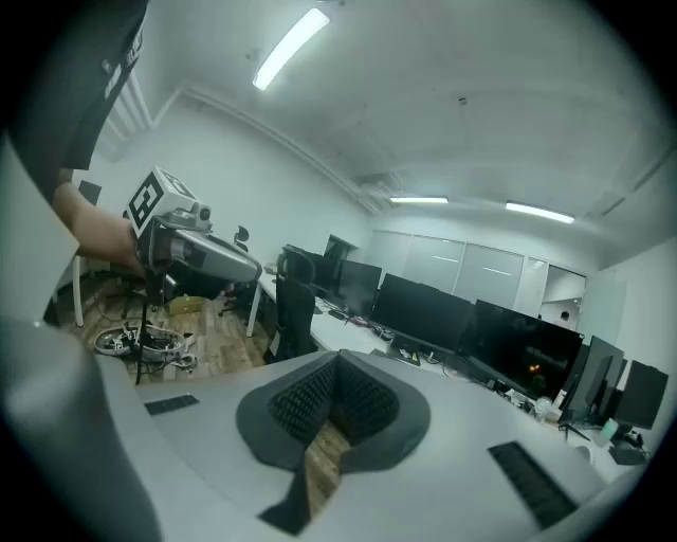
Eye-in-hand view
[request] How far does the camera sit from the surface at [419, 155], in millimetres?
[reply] 2470 millimetres
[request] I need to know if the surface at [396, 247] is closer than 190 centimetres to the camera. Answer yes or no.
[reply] no
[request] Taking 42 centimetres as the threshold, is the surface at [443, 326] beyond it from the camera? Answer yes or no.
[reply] yes
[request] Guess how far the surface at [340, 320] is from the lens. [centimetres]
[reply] 119.1 centimetres
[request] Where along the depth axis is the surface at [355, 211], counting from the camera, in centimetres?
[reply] 400.5 centimetres
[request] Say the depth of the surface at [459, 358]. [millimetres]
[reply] 729 millimetres
